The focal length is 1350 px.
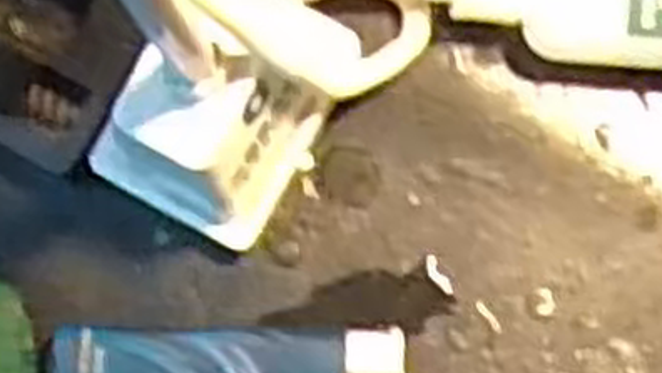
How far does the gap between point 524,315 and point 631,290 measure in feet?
0.086

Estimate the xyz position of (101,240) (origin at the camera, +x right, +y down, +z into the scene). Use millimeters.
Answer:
(-56, 13, 326)

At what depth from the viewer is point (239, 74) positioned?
11.26 inches

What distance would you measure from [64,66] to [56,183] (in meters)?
0.028

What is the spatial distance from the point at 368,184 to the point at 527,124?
42 mm

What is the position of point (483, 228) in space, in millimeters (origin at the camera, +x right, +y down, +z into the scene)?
(37, 10, 324)

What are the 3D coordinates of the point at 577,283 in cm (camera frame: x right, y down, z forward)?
(5.9, 2.3, 32.1)

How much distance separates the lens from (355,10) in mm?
329

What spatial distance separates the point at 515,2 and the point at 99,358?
0.128 metres

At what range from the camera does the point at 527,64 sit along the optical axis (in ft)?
1.072

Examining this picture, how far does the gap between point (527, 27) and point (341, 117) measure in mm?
50

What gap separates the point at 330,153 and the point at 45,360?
84 millimetres

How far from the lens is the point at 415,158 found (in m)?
0.326

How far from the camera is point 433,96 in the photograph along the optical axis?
0.327 meters

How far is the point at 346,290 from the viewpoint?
323mm

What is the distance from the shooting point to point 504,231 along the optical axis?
0.324m

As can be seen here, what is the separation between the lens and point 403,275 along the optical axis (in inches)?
12.72

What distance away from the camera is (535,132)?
32.9 cm
